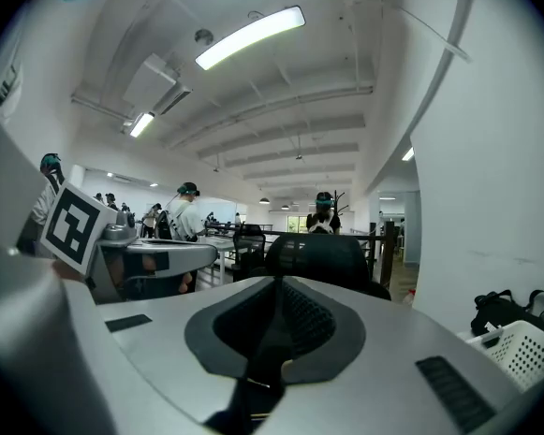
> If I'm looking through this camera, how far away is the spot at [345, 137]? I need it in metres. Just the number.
3.20
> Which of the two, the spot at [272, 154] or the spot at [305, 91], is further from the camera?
spot at [272, 154]
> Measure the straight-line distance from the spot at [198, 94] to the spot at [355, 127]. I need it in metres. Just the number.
3.31
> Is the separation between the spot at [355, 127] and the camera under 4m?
Yes
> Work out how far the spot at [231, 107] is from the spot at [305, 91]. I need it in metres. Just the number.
1.47
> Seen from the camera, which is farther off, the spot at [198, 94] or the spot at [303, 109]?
spot at [303, 109]
